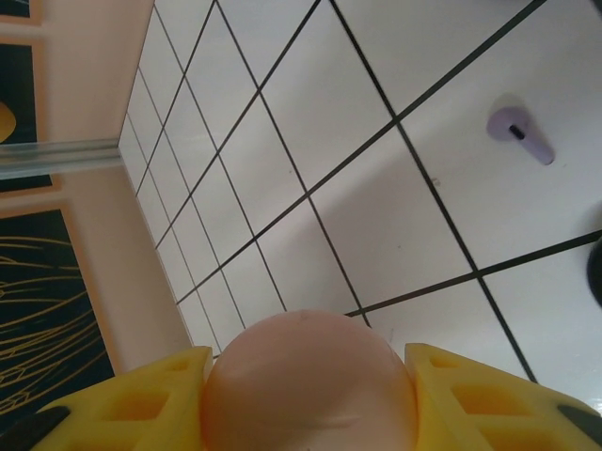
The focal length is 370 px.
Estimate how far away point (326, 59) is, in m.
0.251
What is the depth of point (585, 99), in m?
0.152
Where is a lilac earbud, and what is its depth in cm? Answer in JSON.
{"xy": [509, 124], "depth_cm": 17.4}
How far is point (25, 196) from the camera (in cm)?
61.5
